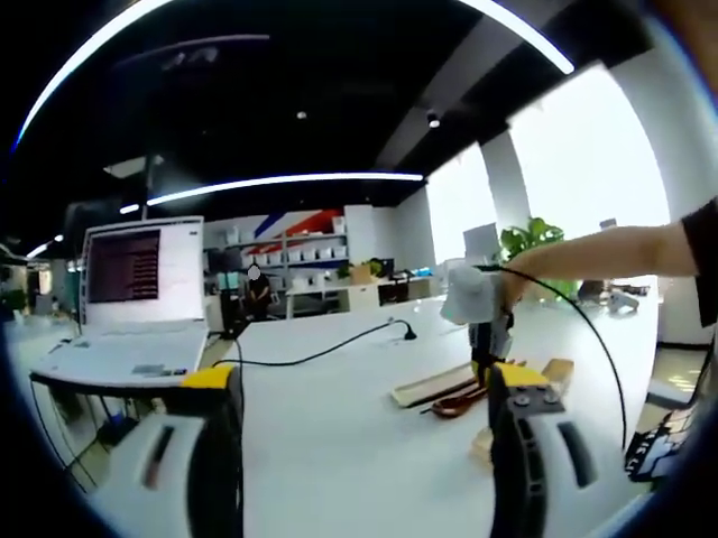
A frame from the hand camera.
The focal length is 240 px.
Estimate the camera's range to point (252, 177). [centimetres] That's 331.7 centimetres.
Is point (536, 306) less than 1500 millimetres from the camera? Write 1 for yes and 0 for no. 1
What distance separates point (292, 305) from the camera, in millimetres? 3091 millimetres, roughly.
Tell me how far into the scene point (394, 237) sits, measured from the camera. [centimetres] Roughly 540.3 centimetres from the viewpoint.
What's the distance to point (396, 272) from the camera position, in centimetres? 328.9 centimetres or so.
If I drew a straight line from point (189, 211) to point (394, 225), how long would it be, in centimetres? My estimate is 479.6 centimetres.
